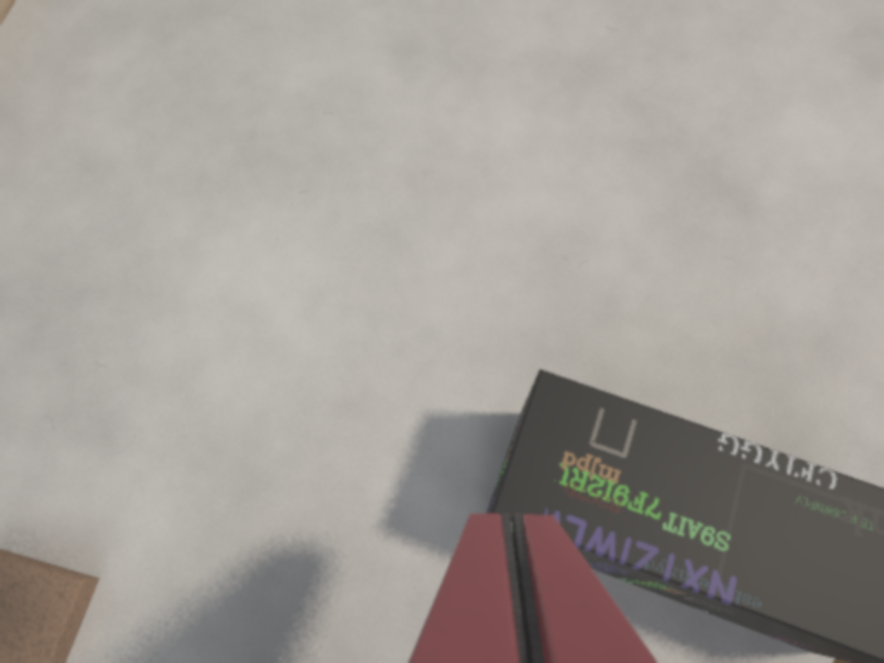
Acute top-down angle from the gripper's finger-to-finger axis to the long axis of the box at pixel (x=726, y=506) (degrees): 19
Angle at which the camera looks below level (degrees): 71
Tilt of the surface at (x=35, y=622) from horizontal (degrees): 0
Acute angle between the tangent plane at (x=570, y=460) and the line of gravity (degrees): 90
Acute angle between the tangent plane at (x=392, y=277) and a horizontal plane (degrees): 0
